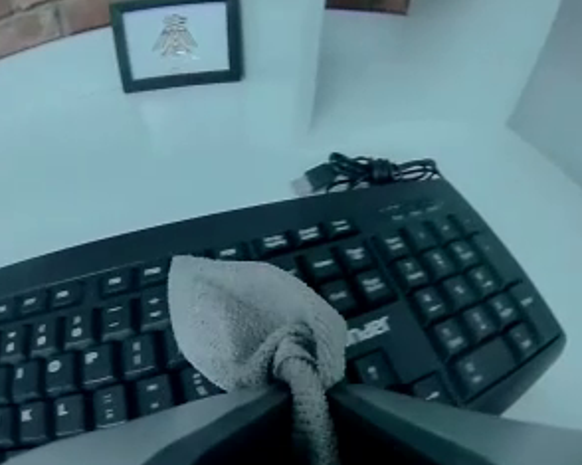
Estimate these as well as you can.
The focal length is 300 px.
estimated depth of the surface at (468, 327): 13.1 cm
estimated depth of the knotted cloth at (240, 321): 11.5 cm
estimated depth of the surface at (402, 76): 38.8 cm
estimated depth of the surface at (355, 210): 17.7 cm
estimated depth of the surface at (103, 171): 23.3 cm
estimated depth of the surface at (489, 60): 30.9 cm
